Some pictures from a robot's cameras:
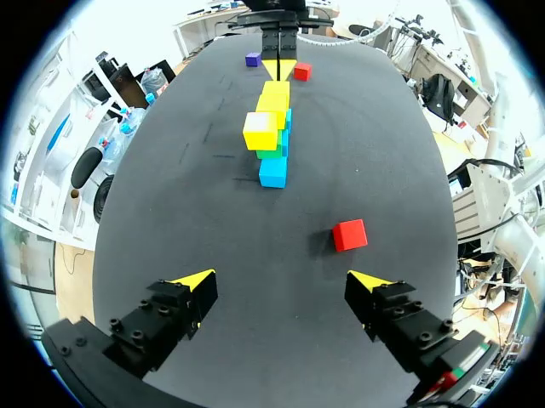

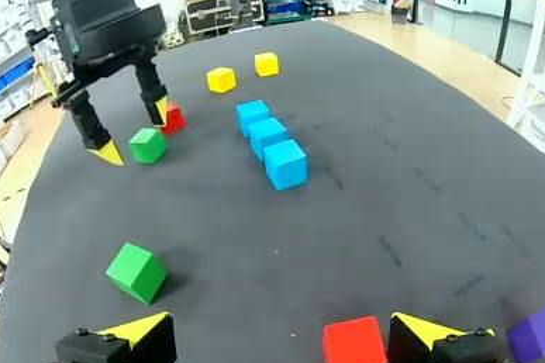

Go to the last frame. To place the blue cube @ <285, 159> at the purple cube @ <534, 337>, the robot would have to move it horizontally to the right in the image.
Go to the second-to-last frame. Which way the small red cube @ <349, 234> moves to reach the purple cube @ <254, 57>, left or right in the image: left.
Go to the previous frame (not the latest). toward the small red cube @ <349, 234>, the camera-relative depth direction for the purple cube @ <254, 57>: closer
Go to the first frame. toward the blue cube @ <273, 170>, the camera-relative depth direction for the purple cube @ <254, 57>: closer
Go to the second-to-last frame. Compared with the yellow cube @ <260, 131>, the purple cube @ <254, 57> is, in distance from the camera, farther.
